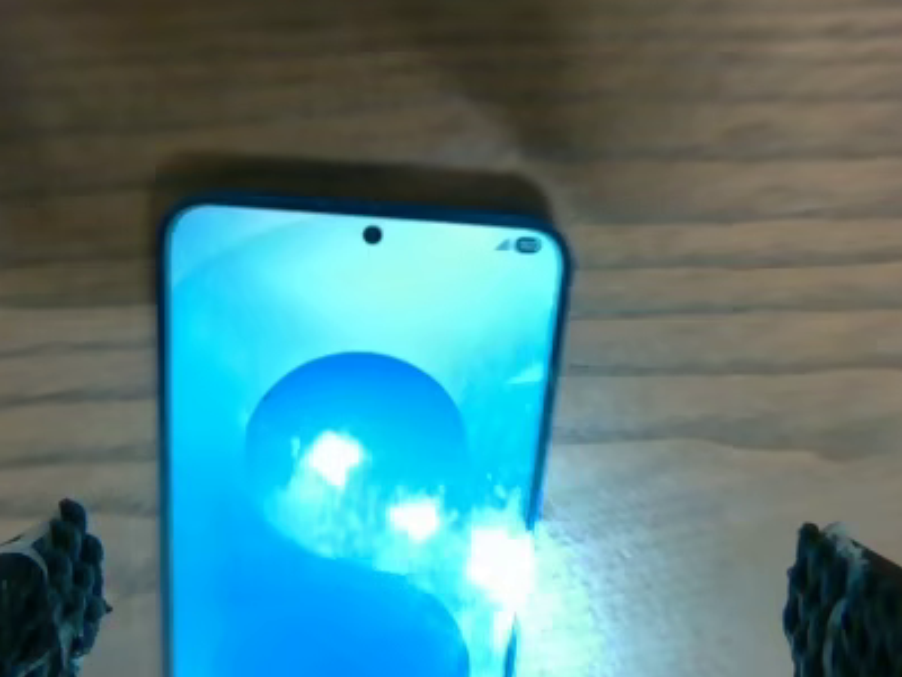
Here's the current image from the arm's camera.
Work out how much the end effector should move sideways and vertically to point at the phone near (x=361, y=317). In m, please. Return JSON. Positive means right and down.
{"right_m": -0.016, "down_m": -0.012}
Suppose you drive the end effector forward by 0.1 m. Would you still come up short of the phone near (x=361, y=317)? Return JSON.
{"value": false}
